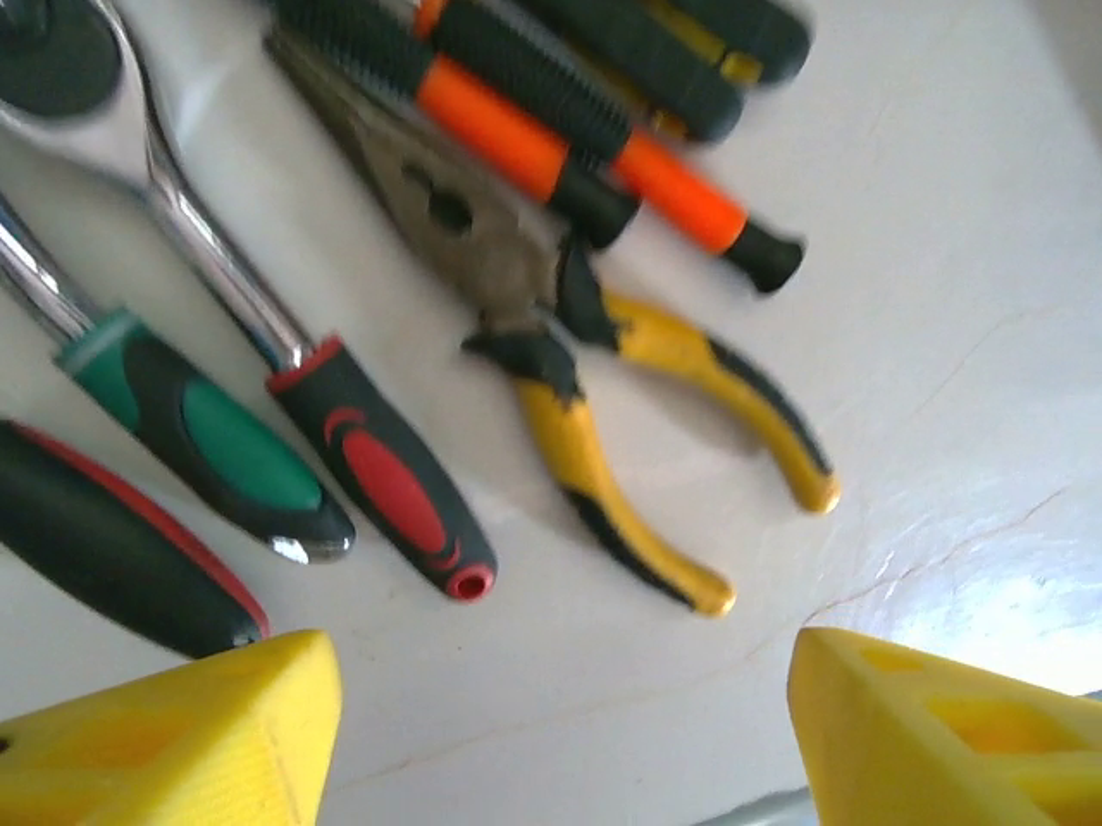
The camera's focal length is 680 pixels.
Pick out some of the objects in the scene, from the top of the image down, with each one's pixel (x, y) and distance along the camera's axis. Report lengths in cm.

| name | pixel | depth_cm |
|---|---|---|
| dark green yellow handled tool | [760, 42] | 13.6 |
| orange black screwdriver | [371, 45] | 12.4 |
| orange black screwdriver | [527, 71] | 12.8 |
| black red handled tool | [88, 105] | 11.2 |
| dark green yellow handled tool | [446, 210] | 13.7 |
| dark green yellow handled tool | [221, 449] | 12.7 |
| black red handled tool | [66, 515] | 12.5 |

